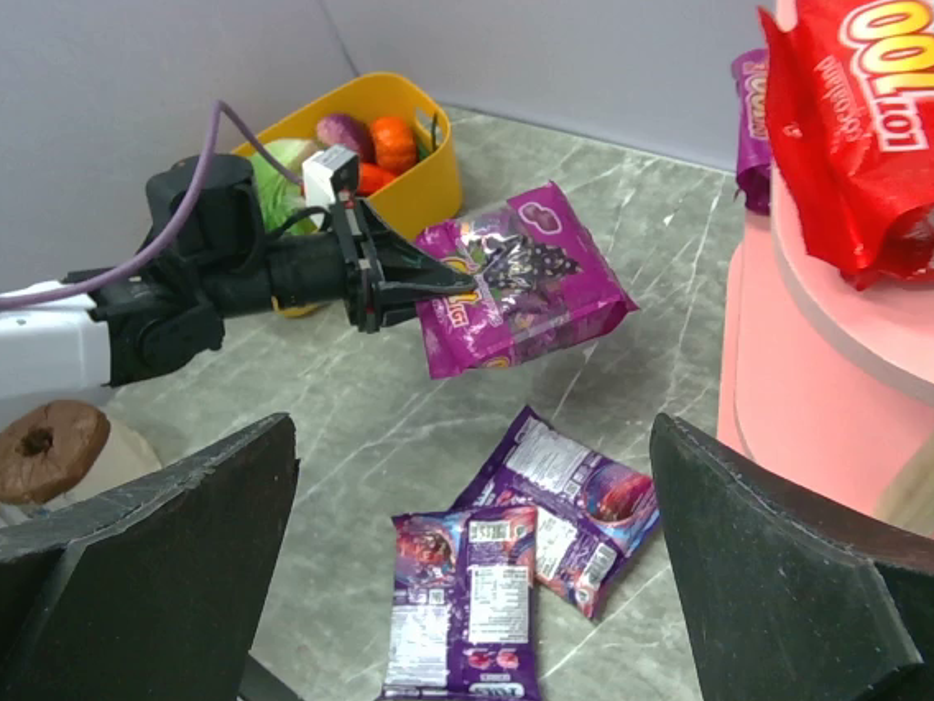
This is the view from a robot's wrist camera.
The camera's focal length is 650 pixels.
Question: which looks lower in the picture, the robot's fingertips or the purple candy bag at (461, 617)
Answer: The purple candy bag at (461, 617).

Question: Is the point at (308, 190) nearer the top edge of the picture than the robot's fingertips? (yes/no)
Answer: Yes.

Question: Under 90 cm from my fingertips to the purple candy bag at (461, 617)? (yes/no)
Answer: Yes.

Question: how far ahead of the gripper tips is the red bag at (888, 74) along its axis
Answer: 14.5 cm.

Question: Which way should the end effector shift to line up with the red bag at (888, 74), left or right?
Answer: Right.

